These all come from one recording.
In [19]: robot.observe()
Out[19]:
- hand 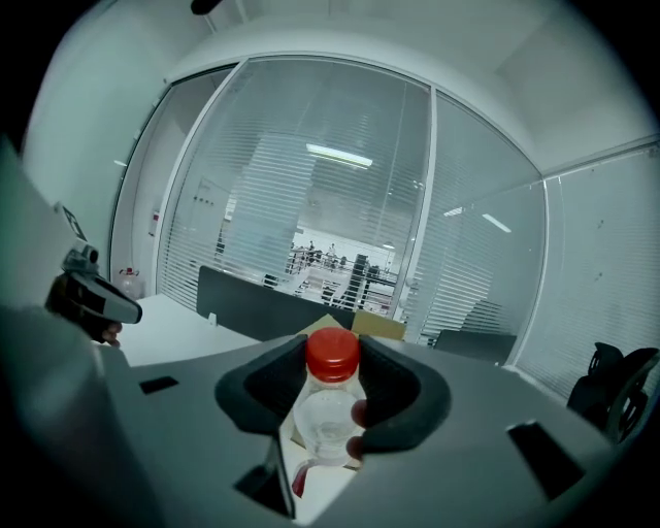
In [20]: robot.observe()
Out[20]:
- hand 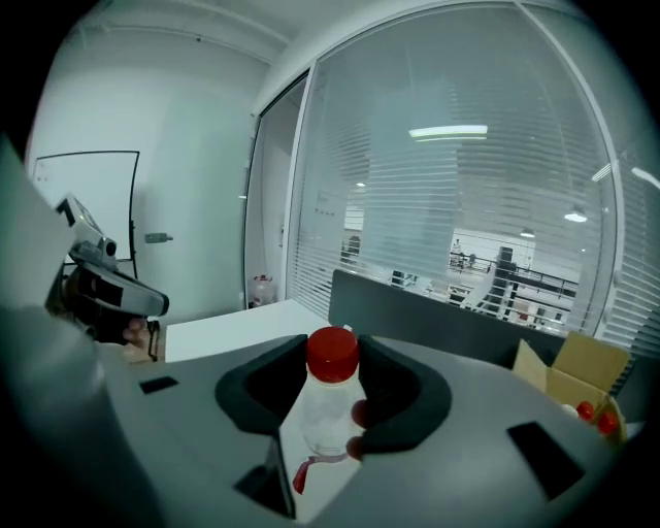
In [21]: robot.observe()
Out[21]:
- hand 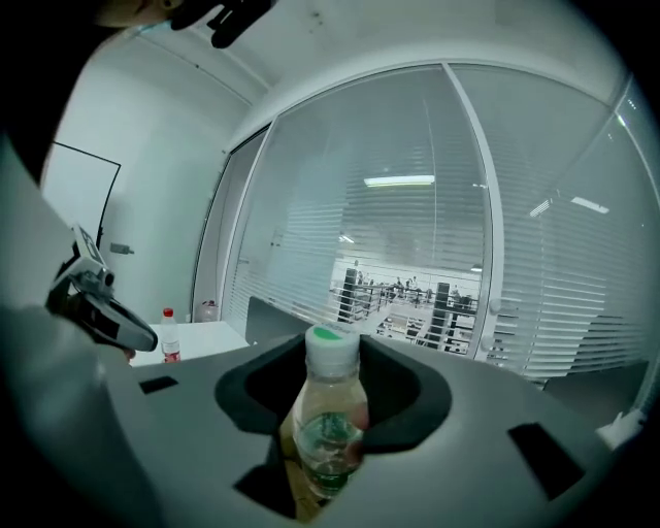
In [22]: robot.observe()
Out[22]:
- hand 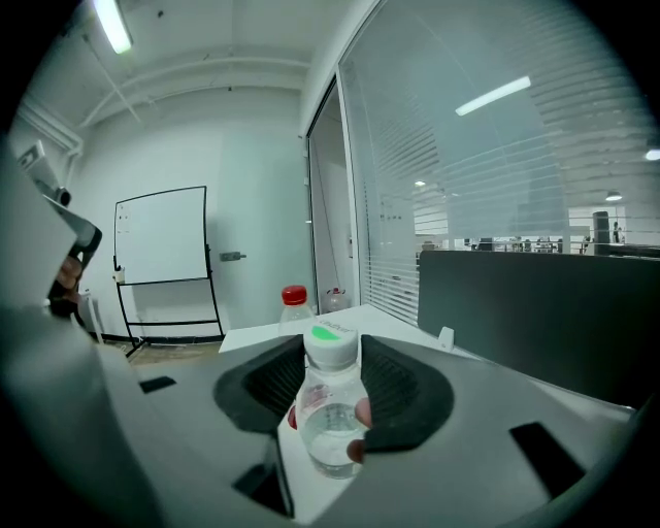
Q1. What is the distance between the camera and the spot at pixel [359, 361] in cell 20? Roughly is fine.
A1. about 0.10 m

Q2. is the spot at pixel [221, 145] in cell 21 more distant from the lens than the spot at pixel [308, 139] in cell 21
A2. yes

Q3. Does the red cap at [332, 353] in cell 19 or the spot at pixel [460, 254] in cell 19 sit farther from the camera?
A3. the spot at pixel [460, 254] in cell 19

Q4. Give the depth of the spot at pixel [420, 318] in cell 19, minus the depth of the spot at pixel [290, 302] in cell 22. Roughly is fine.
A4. 0.43 m

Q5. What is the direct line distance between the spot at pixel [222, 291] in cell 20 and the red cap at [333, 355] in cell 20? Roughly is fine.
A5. about 1.71 m

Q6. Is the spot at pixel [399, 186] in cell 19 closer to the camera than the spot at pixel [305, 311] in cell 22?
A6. no

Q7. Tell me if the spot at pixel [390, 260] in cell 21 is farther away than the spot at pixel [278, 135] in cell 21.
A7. no

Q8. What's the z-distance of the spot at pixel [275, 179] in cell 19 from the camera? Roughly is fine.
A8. about 0.61 m

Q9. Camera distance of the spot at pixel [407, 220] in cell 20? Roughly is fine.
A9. about 0.46 m

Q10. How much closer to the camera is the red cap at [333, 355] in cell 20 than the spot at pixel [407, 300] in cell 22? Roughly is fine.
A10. 0.41 m

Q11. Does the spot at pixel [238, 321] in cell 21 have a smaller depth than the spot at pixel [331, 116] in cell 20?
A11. no

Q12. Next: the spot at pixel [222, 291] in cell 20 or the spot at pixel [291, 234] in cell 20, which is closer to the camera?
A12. the spot at pixel [291, 234] in cell 20

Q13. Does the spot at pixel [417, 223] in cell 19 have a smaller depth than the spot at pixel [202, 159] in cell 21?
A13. yes

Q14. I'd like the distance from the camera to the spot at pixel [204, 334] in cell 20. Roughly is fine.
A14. about 0.43 m

